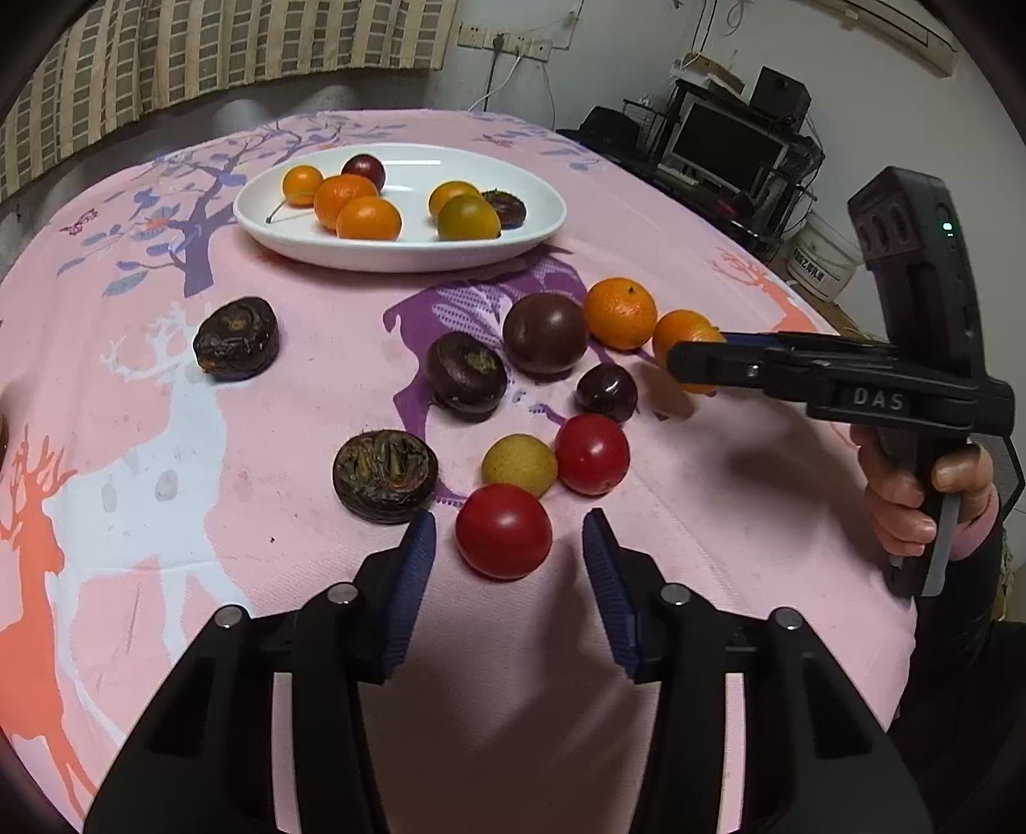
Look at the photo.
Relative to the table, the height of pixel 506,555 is 2.0 cm.
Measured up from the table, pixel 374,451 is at 1.5 cm.
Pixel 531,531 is 2.3 cm above the table.
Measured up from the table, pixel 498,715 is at 0.0 cm.
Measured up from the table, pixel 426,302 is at 0.0 cm.
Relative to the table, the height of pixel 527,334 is 1.9 cm.
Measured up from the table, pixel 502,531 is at 2.4 cm.
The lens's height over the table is 13.1 cm.
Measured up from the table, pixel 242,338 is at 1.6 cm.
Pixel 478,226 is 2.6 cm above the table.
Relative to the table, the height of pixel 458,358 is 2.3 cm.
